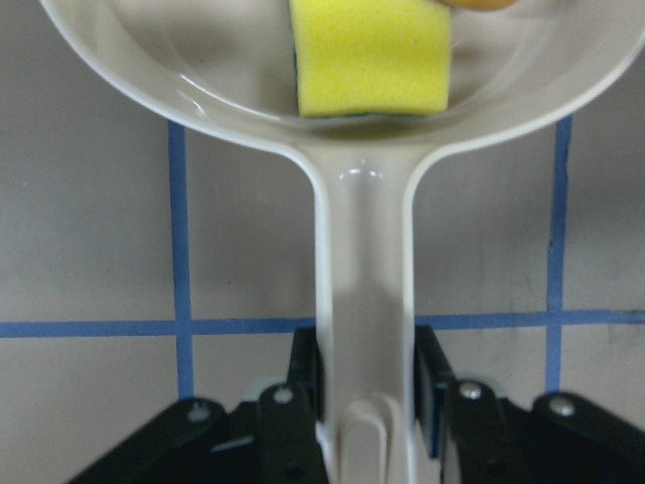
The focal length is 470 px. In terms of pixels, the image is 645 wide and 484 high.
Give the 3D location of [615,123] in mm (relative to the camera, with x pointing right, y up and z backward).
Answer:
(180, 74, -298)

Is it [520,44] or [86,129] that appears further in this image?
[86,129]

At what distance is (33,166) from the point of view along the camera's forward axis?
28.3 centimetres

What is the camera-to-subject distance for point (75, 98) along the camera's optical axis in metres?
0.280

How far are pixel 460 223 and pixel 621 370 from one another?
0.491 ft

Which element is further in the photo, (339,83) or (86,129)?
(86,129)

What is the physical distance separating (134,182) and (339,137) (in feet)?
0.519

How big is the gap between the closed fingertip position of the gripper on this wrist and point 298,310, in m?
0.142

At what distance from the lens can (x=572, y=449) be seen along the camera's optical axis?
0.318 feet

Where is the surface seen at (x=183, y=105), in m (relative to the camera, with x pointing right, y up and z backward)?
(-0.052, 0.048, -0.167)

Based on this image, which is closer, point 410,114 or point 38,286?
point 410,114

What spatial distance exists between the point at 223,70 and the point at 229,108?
0.017 metres

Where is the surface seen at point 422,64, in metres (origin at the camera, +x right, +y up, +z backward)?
(0.035, 0.068, -0.181)

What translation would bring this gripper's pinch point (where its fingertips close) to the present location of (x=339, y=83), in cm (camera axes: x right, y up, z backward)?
(-0.8, 9.9, -2.1)

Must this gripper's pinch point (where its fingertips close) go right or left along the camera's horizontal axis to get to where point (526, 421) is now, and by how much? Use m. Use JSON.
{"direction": "right", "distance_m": 0.033}

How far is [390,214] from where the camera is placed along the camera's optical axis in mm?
150

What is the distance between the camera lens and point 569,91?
16.3cm

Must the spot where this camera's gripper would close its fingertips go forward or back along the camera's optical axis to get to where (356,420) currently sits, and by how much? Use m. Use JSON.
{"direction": "back", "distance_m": 0.018}

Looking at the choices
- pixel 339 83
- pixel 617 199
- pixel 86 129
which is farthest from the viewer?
pixel 617 199

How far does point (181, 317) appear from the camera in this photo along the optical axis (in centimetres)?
29.5

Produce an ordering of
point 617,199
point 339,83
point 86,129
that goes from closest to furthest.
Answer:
point 339,83 → point 86,129 → point 617,199

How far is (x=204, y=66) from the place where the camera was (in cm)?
19.1

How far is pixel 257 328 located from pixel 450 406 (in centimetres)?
20.5

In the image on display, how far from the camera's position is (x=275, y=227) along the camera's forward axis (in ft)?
0.959

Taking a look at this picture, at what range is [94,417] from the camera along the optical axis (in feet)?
0.977

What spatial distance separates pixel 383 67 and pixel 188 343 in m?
0.206

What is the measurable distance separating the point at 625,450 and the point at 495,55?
158 millimetres
